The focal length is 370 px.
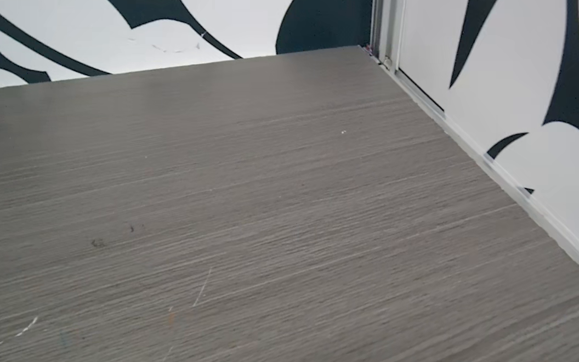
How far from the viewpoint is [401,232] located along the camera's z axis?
25.2 centimetres

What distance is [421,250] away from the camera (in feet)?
0.779

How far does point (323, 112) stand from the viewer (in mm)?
387

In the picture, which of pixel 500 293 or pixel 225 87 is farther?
pixel 225 87

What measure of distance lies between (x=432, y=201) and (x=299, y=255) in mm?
113

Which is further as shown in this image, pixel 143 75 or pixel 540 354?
pixel 143 75

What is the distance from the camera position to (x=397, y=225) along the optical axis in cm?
25.8

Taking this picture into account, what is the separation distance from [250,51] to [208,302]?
380 millimetres

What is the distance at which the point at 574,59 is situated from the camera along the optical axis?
0.270 m

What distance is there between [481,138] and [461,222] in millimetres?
175

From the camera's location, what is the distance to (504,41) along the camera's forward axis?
0.340m

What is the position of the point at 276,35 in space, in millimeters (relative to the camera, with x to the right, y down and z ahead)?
(-11, -175, 526)

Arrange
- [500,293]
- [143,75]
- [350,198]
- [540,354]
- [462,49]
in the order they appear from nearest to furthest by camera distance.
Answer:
[540,354] < [500,293] < [350,198] < [462,49] < [143,75]

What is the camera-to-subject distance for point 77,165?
340mm

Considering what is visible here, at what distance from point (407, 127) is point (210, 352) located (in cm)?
26.1

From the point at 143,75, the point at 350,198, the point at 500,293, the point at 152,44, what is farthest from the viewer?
the point at 152,44

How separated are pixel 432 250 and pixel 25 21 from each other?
1.561ft

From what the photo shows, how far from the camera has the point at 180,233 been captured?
10.59 inches

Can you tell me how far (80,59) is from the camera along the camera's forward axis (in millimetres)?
494

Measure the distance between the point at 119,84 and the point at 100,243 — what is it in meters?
0.235

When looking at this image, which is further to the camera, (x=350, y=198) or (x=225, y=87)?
(x=225, y=87)

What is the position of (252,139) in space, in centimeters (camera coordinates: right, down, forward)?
(-3.1, -3.3, 35.7)

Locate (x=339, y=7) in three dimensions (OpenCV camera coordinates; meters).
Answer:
(0.072, -0.213, 0.525)
